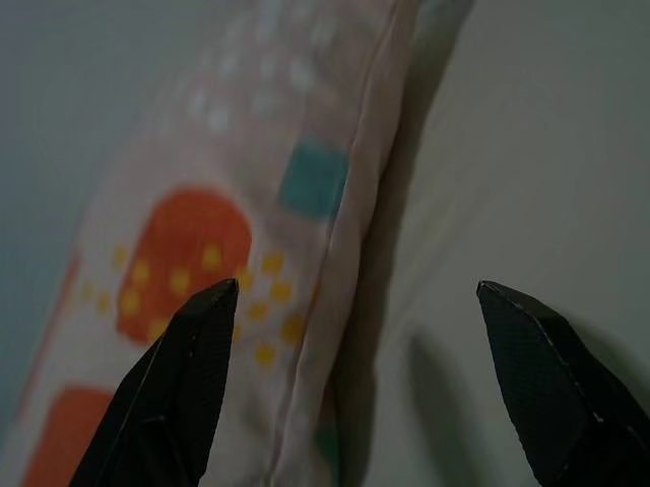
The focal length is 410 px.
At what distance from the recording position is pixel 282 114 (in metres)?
0.199

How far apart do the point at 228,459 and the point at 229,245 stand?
8.3cm

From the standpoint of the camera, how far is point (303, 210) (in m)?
0.186

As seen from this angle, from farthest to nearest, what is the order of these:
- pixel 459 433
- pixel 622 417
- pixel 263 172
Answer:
pixel 263 172, pixel 459 433, pixel 622 417

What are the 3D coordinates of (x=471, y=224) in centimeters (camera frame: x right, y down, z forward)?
(6.4, -0.6, 18.0)

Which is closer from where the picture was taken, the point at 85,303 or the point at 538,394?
the point at 538,394

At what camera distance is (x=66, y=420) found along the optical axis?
0.171 meters

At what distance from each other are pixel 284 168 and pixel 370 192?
5.3cm

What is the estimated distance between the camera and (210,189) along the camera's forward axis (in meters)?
0.186

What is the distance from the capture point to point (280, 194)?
185 millimetres

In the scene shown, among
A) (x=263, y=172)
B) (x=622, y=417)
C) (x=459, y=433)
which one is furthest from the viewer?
(x=263, y=172)

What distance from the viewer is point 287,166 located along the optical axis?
0.191m

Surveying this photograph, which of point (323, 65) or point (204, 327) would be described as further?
point (323, 65)

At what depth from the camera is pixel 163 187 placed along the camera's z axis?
0.197 m

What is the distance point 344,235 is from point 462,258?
5.5 centimetres

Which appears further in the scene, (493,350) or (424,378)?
(424,378)

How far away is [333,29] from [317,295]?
145 mm

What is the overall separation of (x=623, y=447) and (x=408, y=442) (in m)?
0.103

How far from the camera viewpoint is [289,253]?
0.176 metres

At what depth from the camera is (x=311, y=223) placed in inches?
7.30

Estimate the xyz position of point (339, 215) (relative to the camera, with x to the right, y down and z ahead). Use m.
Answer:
(0.007, -0.011, 0.194)

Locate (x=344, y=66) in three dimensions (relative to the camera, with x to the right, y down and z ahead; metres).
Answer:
(0.010, -0.092, 0.218)

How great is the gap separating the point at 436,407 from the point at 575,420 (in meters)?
0.087
